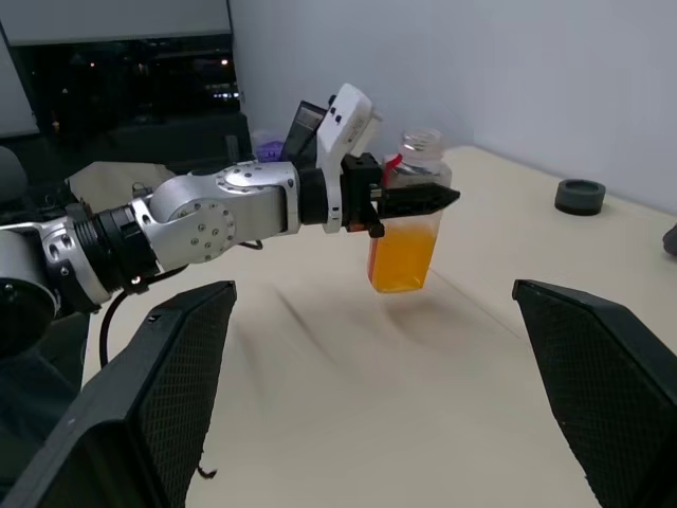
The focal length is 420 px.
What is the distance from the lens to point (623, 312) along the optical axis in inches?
2.94

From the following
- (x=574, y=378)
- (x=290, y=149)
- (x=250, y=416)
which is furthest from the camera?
(x=290, y=149)

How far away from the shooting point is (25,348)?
272 mm

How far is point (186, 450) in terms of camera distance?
7.1cm

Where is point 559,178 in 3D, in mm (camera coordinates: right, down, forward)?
(392, -135, 712)

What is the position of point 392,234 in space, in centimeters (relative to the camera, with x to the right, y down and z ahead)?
(5.4, -1.9, 36.7)

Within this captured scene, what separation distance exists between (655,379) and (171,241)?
0.940 ft

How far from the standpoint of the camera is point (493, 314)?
16.44 inches

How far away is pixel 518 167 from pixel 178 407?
0.82 metres

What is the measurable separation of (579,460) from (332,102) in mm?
298

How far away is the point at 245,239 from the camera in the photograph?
329 mm

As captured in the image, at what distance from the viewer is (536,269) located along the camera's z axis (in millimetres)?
482

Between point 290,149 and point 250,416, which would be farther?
point 290,149

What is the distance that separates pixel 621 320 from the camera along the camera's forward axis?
0.07 m

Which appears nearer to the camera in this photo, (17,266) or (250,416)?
(17,266)

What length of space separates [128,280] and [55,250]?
50mm

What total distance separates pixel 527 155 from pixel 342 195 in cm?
58.8

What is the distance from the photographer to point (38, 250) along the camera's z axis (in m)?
0.28

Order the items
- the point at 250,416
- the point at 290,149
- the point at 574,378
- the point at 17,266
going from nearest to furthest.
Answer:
the point at 574,378, the point at 17,266, the point at 250,416, the point at 290,149

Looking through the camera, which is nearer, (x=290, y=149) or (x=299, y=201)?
(x=299, y=201)

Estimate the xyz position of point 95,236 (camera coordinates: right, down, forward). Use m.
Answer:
(-0.162, -0.014, 0.282)

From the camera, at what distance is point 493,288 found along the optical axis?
0.46 metres

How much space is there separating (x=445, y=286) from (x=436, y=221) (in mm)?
119
